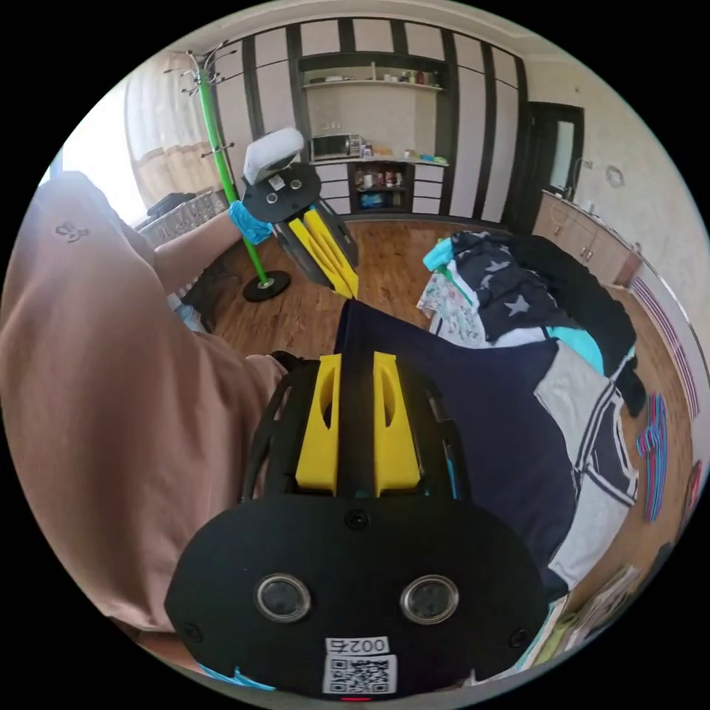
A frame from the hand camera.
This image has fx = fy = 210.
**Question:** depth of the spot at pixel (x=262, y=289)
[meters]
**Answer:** 2.22 m.

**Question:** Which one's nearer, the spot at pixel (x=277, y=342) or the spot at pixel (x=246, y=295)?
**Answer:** The spot at pixel (x=277, y=342).

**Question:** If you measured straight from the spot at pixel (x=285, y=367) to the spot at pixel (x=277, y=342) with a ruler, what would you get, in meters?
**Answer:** 1.46 m.

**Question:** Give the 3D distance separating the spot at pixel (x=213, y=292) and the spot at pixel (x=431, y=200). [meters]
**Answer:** 4.10 m.

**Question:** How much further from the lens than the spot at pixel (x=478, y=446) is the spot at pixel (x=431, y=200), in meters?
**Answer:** 2.78 m.

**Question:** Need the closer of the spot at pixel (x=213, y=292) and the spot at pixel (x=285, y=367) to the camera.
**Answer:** The spot at pixel (x=285, y=367).

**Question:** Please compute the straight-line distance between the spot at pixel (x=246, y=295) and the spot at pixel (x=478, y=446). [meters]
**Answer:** 2.58 m.

